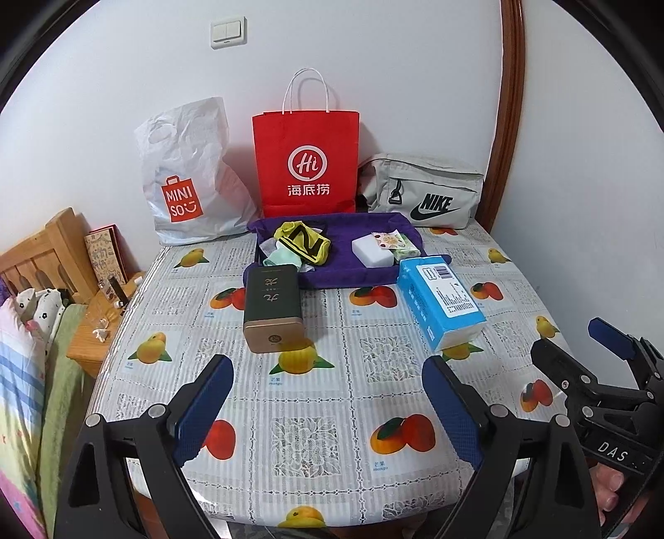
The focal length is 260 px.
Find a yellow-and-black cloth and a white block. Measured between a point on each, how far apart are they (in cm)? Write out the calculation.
Yellow-and-black cloth: pixel (302, 243), depth ≈ 47.3 cm
White block: pixel (371, 251), depth ≈ 47.4 cm
Gap in the image plane ≈ 13.0 cm
Depth gap = 47.4 - 47.3 = 0.1 cm
Straight-line distance = √(gap in the image plane² + depth gap²) = √(13.0² + 0.1²) = 13.0 cm
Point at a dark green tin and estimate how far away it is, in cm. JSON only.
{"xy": [272, 307], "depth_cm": 33.3}
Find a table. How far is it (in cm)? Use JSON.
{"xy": [315, 414], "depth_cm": 28.7}
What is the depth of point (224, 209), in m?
0.495
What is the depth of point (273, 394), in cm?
30.3
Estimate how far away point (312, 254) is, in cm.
47.0
